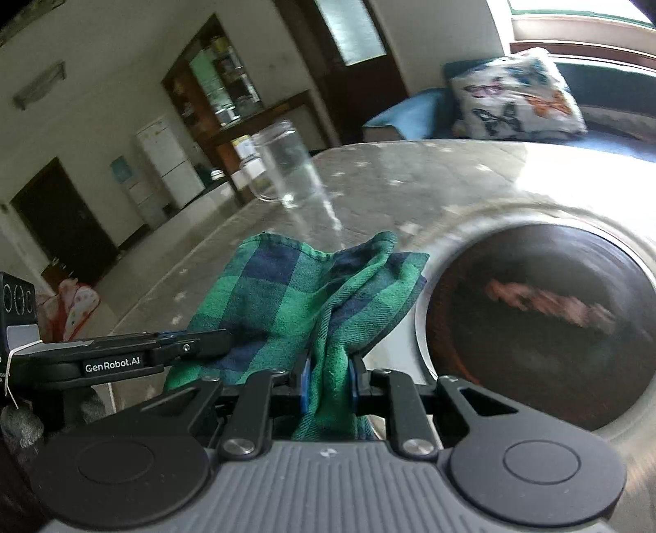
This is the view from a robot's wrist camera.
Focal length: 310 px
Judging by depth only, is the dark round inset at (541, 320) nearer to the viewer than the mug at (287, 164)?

Yes.

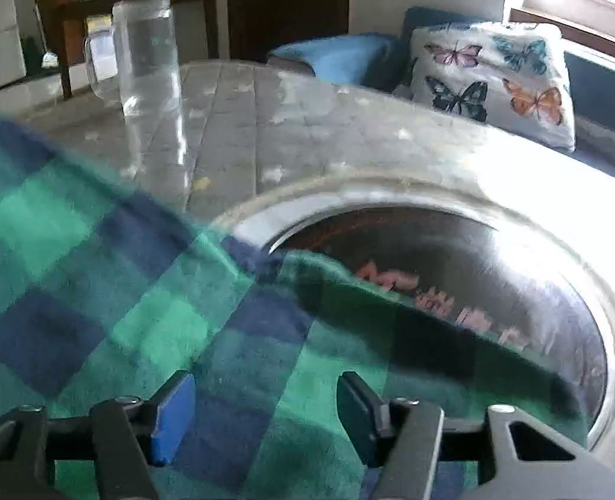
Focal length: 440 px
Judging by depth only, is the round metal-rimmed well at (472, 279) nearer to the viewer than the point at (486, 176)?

Yes.

